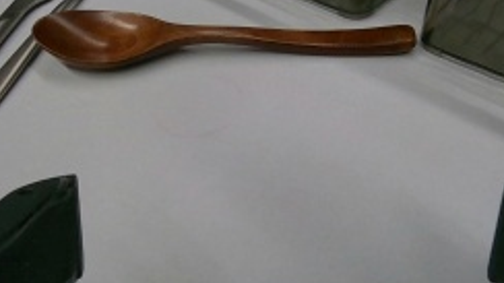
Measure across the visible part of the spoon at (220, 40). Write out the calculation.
True size ≈ 17.6 cm
Edges: (38, 40), (414, 40)
Size in pixels = 414 - 38 = 376 px
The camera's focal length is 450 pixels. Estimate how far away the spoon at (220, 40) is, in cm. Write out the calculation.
Distance = focal length * true size / size in pixels = 450 * 17.6 / 376 = 21.1 cm
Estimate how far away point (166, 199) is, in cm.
16.6
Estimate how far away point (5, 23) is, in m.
0.25
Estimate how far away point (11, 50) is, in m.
0.24
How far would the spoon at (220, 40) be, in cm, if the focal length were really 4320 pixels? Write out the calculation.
Distance = focal length * true size / size in pixels = 4320 * 17.6 / 376 = 202.2 cm
